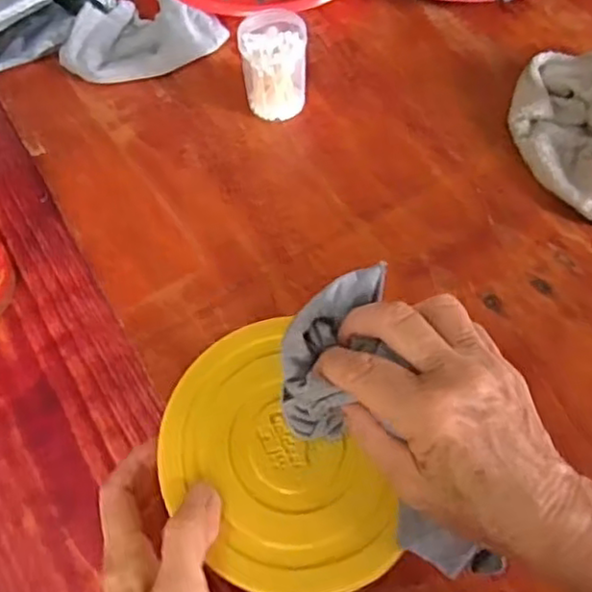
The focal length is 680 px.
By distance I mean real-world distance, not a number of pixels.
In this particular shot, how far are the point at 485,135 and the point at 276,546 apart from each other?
0.378 metres

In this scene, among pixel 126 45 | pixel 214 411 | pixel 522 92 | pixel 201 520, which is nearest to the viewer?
pixel 201 520

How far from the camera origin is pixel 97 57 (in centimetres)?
58.3

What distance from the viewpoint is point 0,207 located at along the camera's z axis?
53.3 cm

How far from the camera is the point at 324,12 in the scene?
0.620 m

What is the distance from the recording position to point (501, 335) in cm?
48.2

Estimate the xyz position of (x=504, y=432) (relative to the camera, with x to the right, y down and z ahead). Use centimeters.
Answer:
(8.7, 5.7, 29.3)

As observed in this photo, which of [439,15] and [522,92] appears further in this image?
[439,15]

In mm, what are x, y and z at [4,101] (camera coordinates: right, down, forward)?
(-260, -173, 586)

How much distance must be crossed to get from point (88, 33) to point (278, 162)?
0.213m

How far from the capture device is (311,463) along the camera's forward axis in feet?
1.127

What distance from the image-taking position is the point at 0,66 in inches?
23.27

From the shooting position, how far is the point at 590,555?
28.1cm

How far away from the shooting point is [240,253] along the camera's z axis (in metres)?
0.508

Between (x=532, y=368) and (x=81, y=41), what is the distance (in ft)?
1.499

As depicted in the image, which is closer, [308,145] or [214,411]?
[214,411]

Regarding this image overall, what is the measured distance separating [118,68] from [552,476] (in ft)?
1.565

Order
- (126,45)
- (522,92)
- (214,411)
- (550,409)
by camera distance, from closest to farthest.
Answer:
(214,411)
(550,409)
(522,92)
(126,45)

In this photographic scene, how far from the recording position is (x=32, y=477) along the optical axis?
43.9cm

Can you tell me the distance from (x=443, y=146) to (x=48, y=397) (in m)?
0.361

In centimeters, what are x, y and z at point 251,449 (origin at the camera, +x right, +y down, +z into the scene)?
(-2.3, 7.7, 34.8)

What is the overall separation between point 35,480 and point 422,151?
37.5 centimetres
